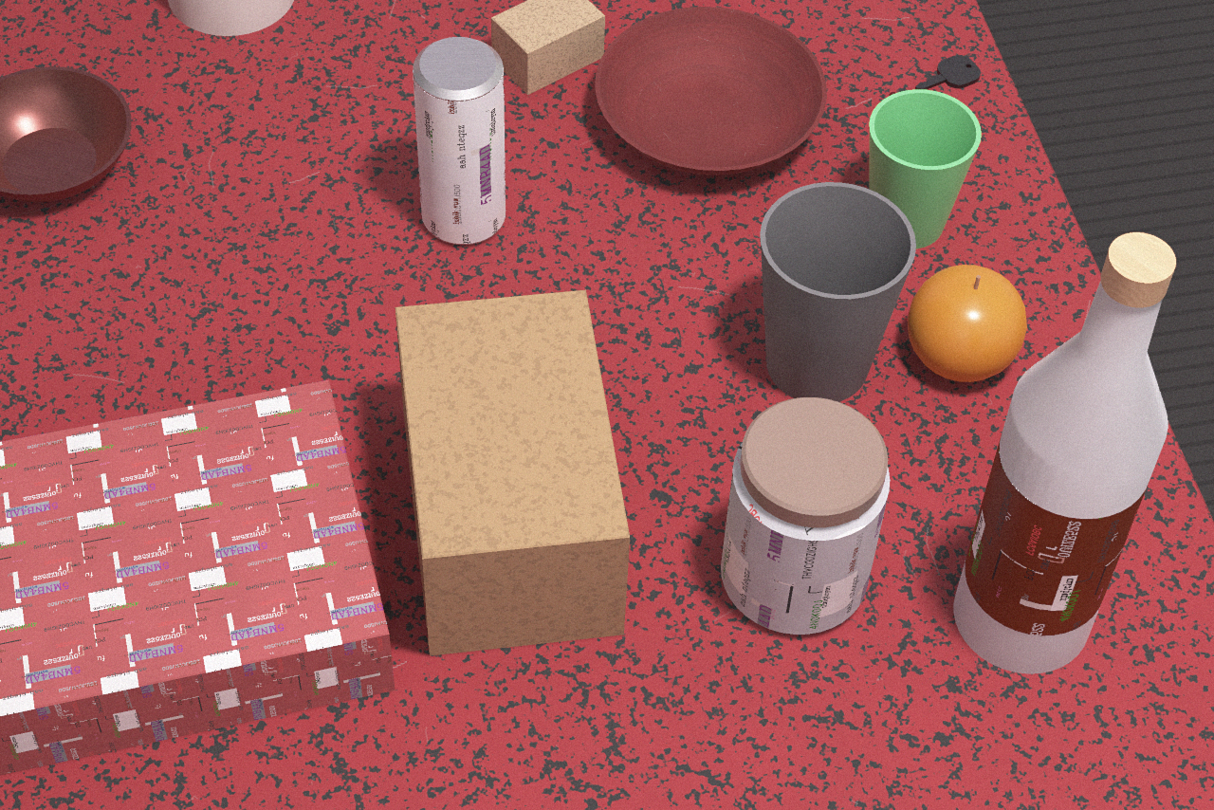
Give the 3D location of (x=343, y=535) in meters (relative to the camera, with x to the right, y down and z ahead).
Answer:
(-0.140, 0.070, 1.154)

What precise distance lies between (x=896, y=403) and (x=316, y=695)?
0.390 meters

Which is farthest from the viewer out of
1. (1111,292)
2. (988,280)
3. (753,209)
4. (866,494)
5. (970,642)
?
(753,209)

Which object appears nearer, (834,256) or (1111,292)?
(1111,292)

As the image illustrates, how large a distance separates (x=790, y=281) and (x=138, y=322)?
15.88 inches

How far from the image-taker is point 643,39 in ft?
4.722

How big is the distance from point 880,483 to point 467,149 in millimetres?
343

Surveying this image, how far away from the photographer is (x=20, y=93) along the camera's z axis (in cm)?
140.0

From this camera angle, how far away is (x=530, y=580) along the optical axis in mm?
1133

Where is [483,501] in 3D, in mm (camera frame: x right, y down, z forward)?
(-64, 50, 1124)

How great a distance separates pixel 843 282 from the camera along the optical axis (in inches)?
50.96

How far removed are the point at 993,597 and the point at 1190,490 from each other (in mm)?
186

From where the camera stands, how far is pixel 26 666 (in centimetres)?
110.1

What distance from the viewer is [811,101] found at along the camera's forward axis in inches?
55.49

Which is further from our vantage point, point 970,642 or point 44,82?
point 44,82

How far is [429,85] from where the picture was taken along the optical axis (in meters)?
1.258

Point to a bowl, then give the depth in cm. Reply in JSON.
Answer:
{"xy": [58, 132], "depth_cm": 140.5}

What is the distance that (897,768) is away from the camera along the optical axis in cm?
114.5
